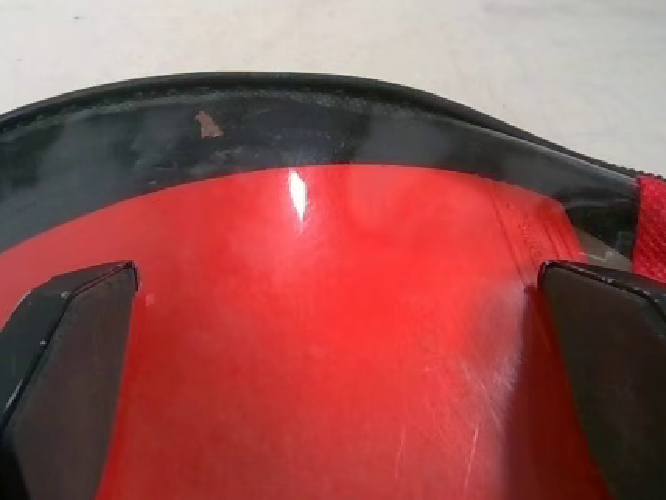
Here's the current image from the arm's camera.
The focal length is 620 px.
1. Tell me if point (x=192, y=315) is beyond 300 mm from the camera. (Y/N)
N
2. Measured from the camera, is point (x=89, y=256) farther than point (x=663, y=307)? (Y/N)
Y
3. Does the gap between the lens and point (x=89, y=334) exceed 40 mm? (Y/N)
Y
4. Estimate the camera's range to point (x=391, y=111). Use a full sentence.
Point (x=391, y=111) lies at roughly 123 mm from the camera.
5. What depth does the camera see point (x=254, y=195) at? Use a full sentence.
The camera is separated from point (x=254, y=195) by 117 mm.
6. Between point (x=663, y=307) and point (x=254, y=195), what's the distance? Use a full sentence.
Point (x=254, y=195) lies at a distance from point (x=663, y=307) of about 71 mm.
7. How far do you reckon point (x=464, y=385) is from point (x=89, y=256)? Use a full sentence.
In the real scene, point (x=464, y=385) and point (x=89, y=256) are separated by 68 mm, point to point.
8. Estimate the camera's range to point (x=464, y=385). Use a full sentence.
The camera is separated from point (x=464, y=385) by 100 mm.
